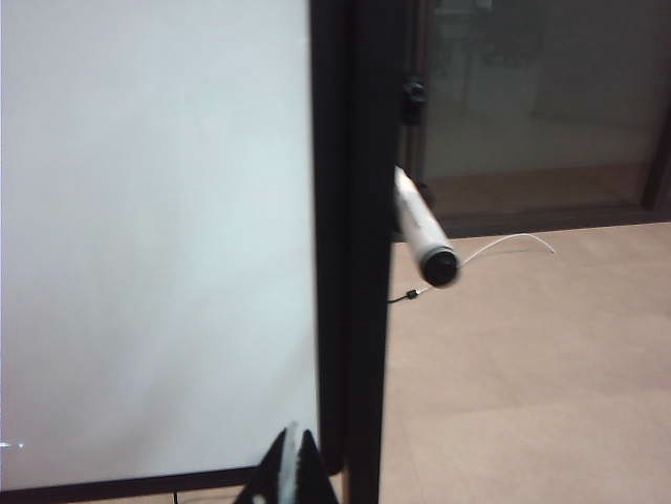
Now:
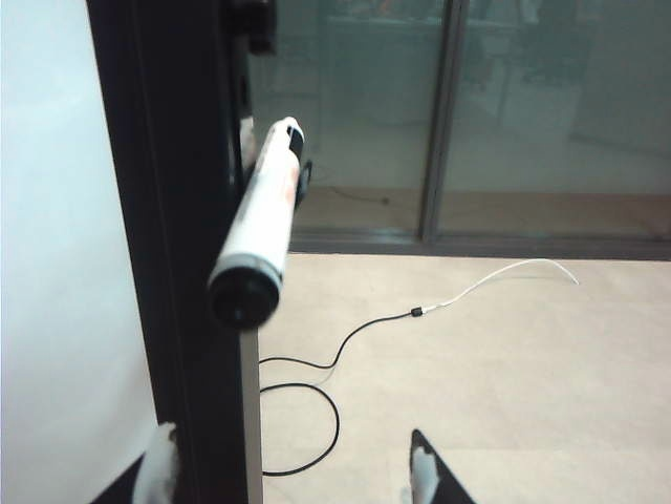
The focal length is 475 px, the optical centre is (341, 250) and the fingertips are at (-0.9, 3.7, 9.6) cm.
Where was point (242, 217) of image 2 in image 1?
[418, 225]
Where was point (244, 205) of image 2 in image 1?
[410, 218]
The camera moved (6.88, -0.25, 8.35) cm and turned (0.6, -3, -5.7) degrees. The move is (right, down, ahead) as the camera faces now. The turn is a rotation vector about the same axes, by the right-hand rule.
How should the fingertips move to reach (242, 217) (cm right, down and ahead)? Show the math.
Match in image 1: (418, 225)
Lens distortion: small
Corrected for the turn = (418, 225) rotated by (-0.6, 3, 5.7) degrees = (446, 239)
Shift in x = 446 - 242 = 204 px
Pixels from centre = 446 - 341 = 105 px
Depth = (focal length * move right - pixels from centre * move ahead) / shift = (475 * 6.88 - 105 * 8.35) / 204 = (3268 - 876.75) / 204 = 2391.25 / 204 = 11.7 cm
Right of the camera = (x - centre x) * depth / focal length = (242 - 341) * 11.7 / 475 = -2.4 cm
Down from the camera = (y - centre y) * depth / focal length = (217 - 250) * 11.7 / 475 = -0.8 cm
From the fingertips = (right, down, depth) - fingertips = (-2.4, -0.8, 11.7) - (-0.9, 3.7, 9.6) = (-1.5, -4.5, 2.1) cm
Between the fingers? no
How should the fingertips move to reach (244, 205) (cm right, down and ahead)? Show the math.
Match in image 1: (410, 218)
Lens distortion: small
Corrected for the turn = (410, 218) rotated by (-0.6, 3, 5.7) degrees = (438, 231)
Shift in x = 438 - 244 = 194 px
Pixels from centre = 438 - 341 = 97 px
Depth = (focal length * move right - pixels from centre * move ahead) / shift = (475 * 6.88 - 97 * 8.35) / 194 = (3268 - 809.95) / 194 = 2458.05 / 194 = 12.7 cm
Right of the camera = (x - centre x) * depth / focal length = (244 - 341) * 12.7 / 475 = -2.6 cm
Down from the camera = (y - centre y) * depth / focal length = (205 - 250) * 12.7 / 475 = -1.2 cm
From the fingertips = (right, down, depth) - fingertips = (-2.6, -1.2, 12.7) - (-0.9, 3.7, 9.6) = (-1.7, -4.9, 3.1) cm
Between the fingers? no
